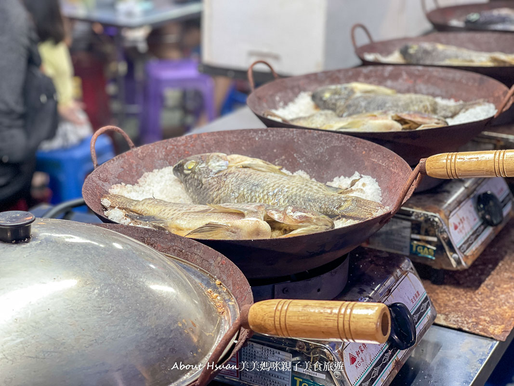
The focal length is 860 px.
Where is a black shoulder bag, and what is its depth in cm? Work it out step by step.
Pixel: (39, 100)
Edge pixels: (32, 39), (43, 139)
Span in pixels = √((43 - 32)² + (139 - 39)²) = 101 px
Real span ≈ 27.1 cm
Distance = focal length × real span / span in pixels = 860 × 27.1 / 101 = 230.8 cm
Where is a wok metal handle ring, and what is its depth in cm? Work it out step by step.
Pixel: (405, 191)
Edge pixels: (383, 223), (420, 166)
Span in pixels = √((420 - 383)² + (223 - 166)²) = 68 px
Real span ≈ 8.4 cm
Distance = focal length × real span / span in pixels = 860 × 8.4 / 68 = 106.2 cm
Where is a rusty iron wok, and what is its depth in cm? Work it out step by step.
Pixel: (277, 152)
Edge pixels: (95, 170), (408, 196)
Span in pixels = √((408 - 95)² + (196 - 170)²) = 314 px
Real span ≈ 43.7 cm
Distance = focal length × real span / span in pixels = 860 × 43.7 / 314 = 119.7 cm
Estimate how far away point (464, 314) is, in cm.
128.6
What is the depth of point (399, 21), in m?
2.45
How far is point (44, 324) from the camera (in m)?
0.82
